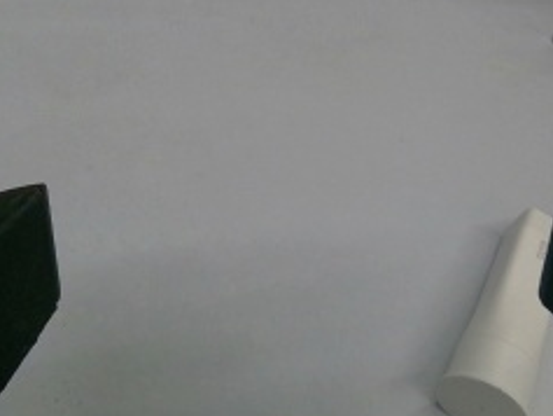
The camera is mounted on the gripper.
How far from the camera would you say the spot at pixel (x=540, y=347) is? (in m) Tell me briefly.
=> Roughly 0.165 m from the viewpoint.
the spot at pixel (x=246, y=213) vs the spot at pixel (x=66, y=342), which is further away
Answer in a sentence.
=> The spot at pixel (x=246, y=213) is further away.
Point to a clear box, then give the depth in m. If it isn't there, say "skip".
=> skip
